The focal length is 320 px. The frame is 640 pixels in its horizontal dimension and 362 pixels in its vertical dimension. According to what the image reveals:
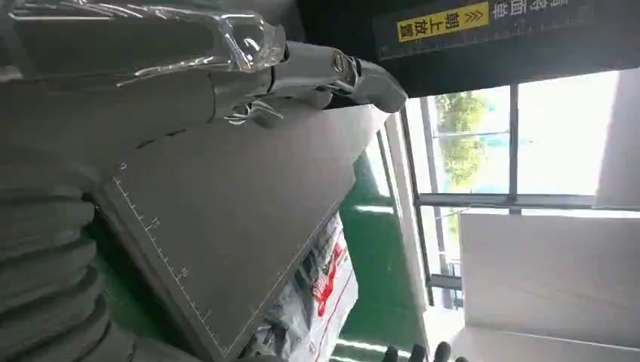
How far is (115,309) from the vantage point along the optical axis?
0.758 feet

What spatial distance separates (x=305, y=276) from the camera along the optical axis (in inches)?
16.99

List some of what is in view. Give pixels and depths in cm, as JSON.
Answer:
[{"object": "parcel", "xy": [320, 298], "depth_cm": 46.8}]

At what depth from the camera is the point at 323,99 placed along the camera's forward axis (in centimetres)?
45.3

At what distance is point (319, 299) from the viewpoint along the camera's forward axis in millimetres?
464
